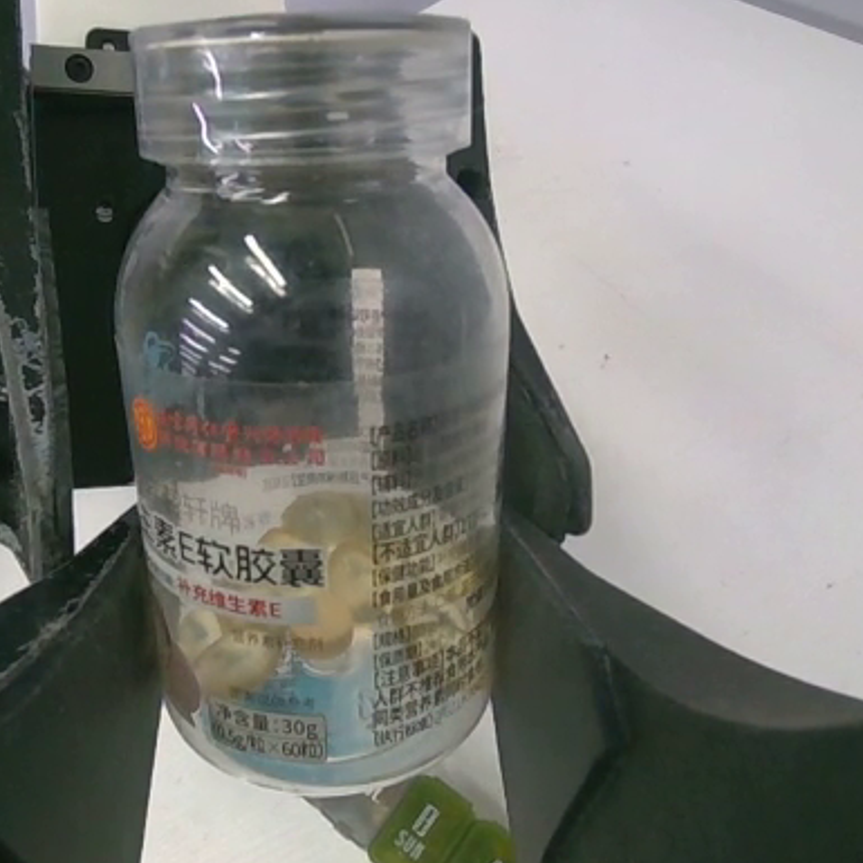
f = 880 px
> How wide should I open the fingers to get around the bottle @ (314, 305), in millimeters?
about 46 mm
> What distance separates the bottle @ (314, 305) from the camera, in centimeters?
about 9.4 cm
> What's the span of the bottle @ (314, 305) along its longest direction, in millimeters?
about 94 mm
